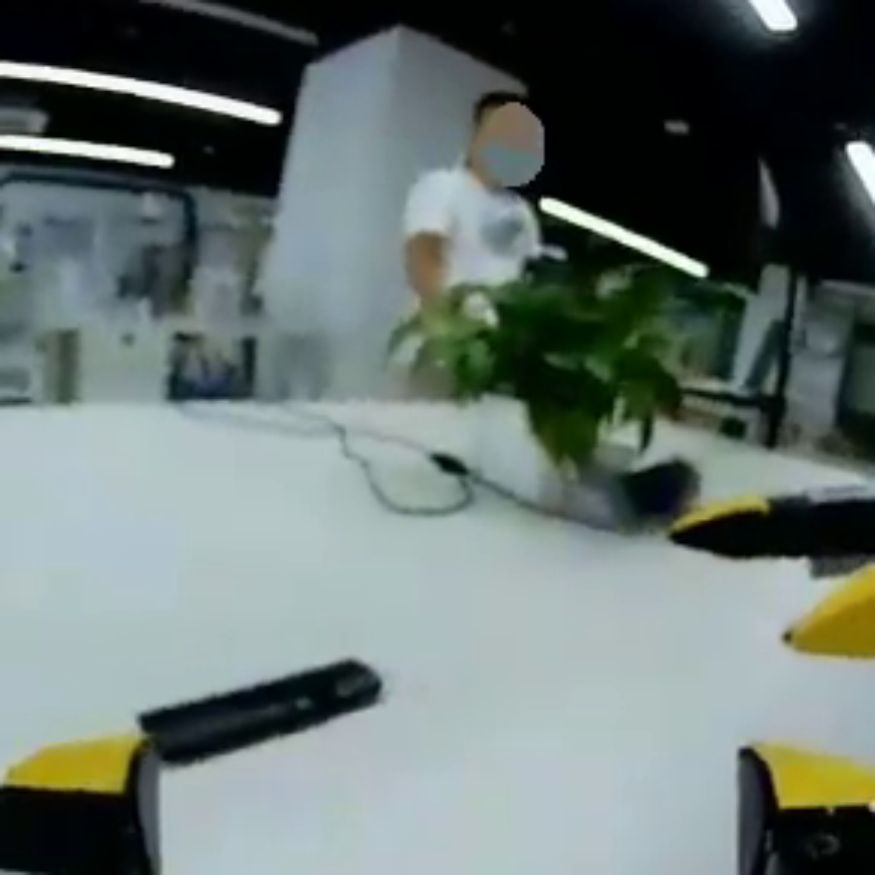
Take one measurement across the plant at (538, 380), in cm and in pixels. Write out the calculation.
Actual size ~ 21.5 cm
Endpoints: (530, 281), (545, 451)
Size in the image = sqrt((545 - 530)**2 + (451 - 281)**2) = 171 px
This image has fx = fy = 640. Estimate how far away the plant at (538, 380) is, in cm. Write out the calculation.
Depth = focal length * actual size / size in the image = 640 * 21.5 / 171 = 80.5 cm
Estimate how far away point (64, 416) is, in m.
0.875
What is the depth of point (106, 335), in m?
2.409
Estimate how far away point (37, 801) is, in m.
0.073
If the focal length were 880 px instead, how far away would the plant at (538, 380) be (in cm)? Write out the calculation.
Depth = focal length * actual size / size in the image = 880 * 21.5 / 171 = 110.6 cm
